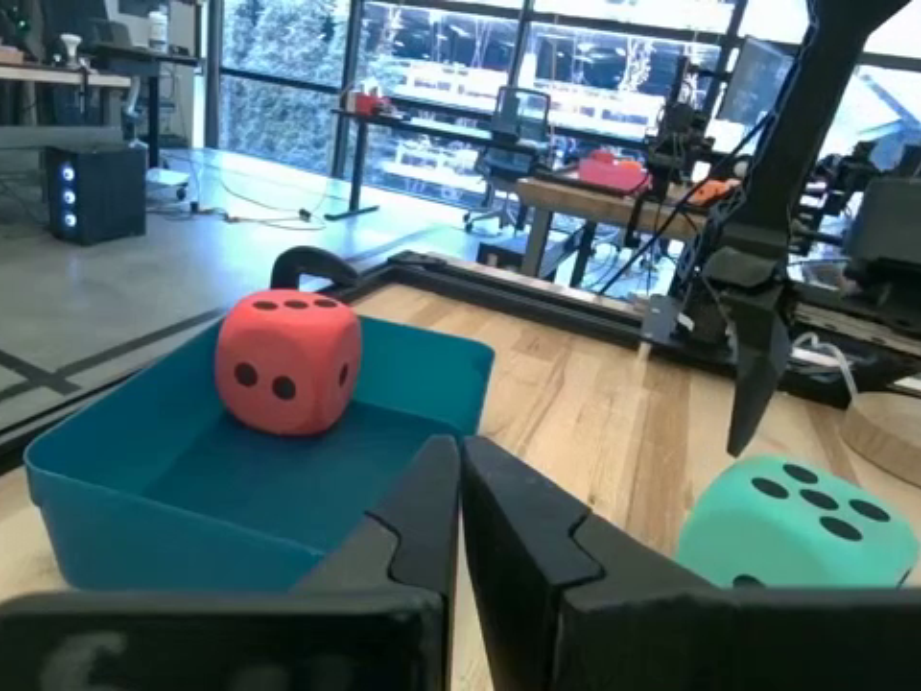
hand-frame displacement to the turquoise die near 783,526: right: 161 mm, then down: 115 mm, then forward: 141 mm
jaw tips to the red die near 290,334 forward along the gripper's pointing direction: 275 mm
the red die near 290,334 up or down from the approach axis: down
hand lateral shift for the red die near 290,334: left: 84 mm
